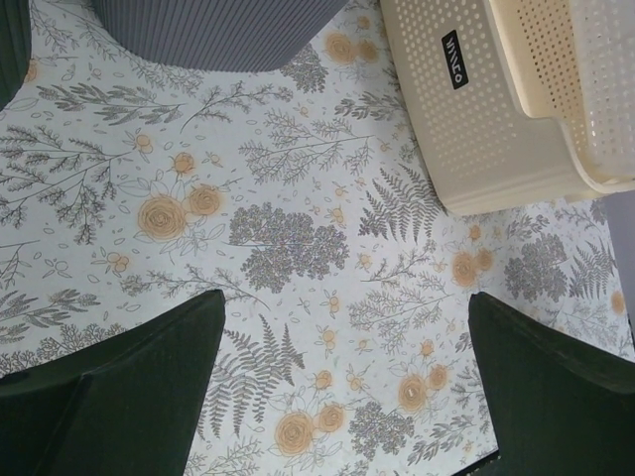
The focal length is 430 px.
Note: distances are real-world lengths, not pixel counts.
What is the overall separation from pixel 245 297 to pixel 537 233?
457 mm

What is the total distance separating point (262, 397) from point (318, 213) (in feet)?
0.63

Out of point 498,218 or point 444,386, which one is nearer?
point 444,386

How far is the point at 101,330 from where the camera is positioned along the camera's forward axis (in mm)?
357

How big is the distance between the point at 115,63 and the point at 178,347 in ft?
1.19

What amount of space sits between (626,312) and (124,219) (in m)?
0.79

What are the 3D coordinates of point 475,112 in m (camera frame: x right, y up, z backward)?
(0.167, 0.132, -0.436)

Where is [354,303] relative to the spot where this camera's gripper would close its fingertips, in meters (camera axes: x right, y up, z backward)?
(0.031, -0.052, -0.314)

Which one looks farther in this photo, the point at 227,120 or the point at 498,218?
the point at 498,218

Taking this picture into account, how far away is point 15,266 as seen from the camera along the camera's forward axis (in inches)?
13.37

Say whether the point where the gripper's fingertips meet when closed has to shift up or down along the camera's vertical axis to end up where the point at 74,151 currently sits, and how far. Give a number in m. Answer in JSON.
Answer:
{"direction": "up", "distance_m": 0.092}

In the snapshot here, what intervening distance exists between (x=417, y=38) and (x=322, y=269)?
28.4cm

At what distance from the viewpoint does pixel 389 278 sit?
1.601 ft

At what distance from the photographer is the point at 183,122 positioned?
41.2 cm

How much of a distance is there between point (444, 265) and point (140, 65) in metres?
0.39

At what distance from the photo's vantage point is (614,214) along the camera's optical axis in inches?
28.61

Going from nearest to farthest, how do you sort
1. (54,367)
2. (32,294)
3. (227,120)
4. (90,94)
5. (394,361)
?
(54,367) < (32,294) < (90,94) < (227,120) < (394,361)

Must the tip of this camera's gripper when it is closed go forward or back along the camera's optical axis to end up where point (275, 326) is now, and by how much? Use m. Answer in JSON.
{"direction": "forward", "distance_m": 0.272}

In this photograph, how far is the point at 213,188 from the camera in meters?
0.41

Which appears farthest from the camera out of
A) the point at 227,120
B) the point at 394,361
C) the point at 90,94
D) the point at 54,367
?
the point at 394,361

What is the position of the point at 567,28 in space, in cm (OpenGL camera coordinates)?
(34.4, 29.0, -55.8)

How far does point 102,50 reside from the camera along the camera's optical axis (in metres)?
0.39

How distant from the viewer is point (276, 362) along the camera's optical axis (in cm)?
41.6

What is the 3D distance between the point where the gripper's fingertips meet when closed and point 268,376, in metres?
0.29

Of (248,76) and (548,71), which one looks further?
(548,71)

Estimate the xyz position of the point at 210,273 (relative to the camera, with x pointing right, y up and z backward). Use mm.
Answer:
(-97, -33, -402)

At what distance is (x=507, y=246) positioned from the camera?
0.59m
